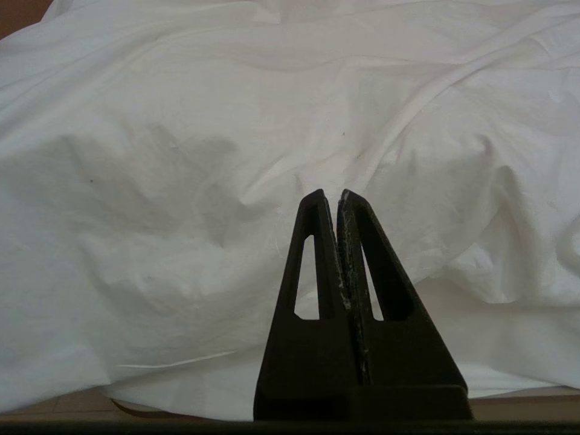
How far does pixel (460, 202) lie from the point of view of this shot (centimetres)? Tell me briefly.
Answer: The camera sees pixel (460, 202) at a depth of 28.1 cm.
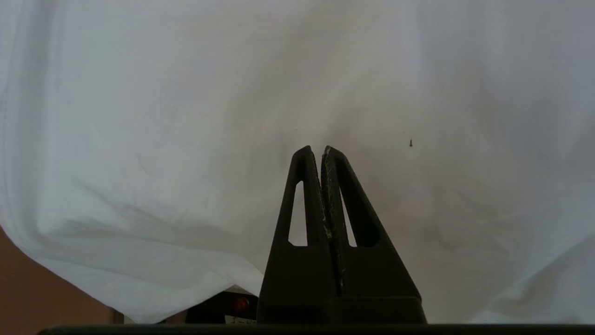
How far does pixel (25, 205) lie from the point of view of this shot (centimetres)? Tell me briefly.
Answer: The camera sees pixel (25, 205) at a depth of 21.7 cm.
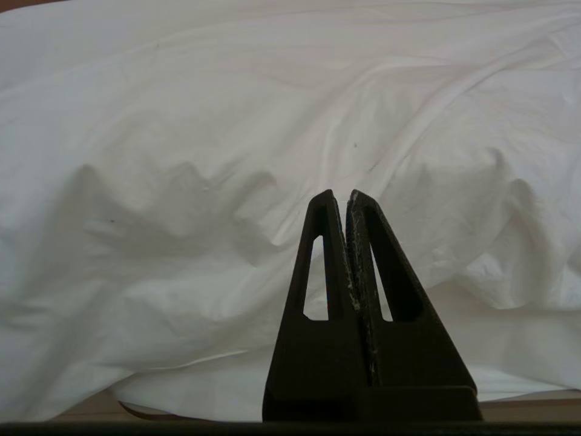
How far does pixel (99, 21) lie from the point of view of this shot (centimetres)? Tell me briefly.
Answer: The camera sees pixel (99, 21) at a depth of 37.1 cm.
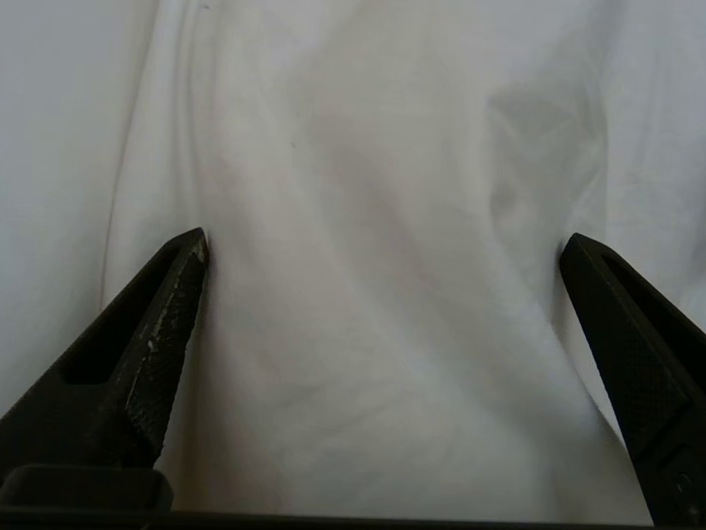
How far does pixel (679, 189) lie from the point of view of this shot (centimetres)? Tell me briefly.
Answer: The camera sees pixel (679, 189) at a depth of 15.1 cm.
